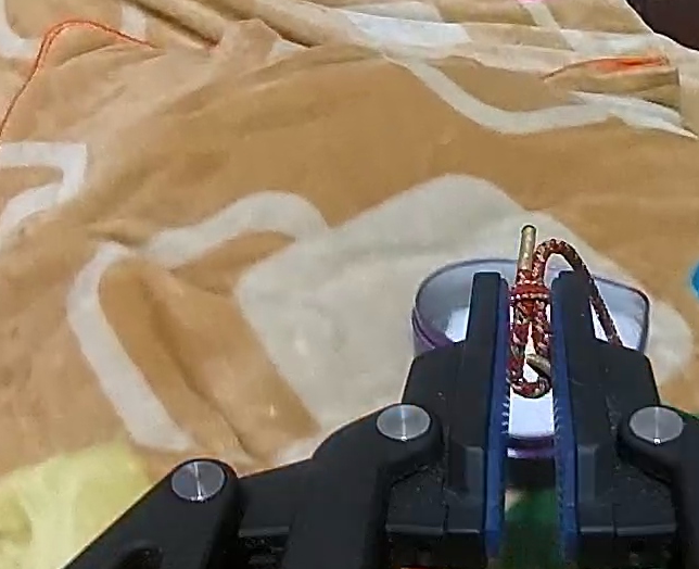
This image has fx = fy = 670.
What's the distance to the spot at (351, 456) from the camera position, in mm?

83 millimeters

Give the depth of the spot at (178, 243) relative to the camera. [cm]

33.6 centimeters

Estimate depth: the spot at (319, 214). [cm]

34.5 centimeters

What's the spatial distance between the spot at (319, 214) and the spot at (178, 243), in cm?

7.5 centimeters

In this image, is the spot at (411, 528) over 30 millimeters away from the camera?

Yes

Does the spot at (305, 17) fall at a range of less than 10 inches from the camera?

No

